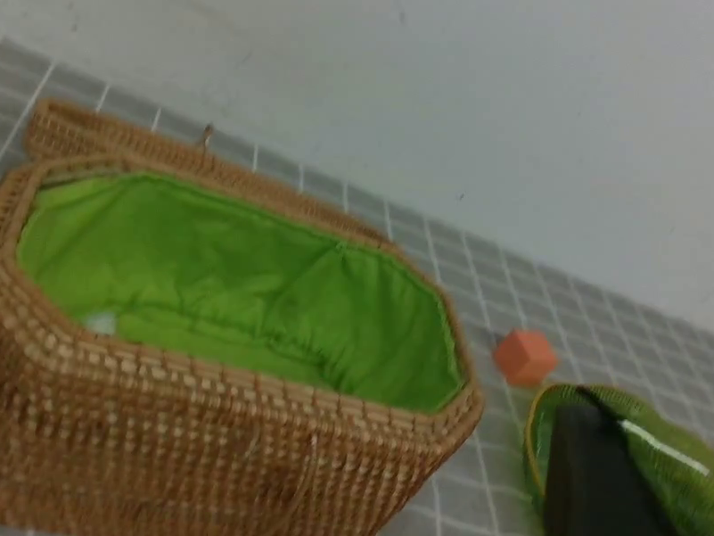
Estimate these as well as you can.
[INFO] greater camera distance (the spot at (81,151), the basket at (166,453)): The spot at (81,151)
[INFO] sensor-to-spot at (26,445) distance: 35.9 centimeters
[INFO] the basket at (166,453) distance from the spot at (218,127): 46.8 centimeters
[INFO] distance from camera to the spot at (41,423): 35.0 centimeters
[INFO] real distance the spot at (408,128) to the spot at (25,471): 51.9 centimeters
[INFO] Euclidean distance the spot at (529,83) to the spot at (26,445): 56.9 centimeters
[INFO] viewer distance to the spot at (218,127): 78.0 centimeters
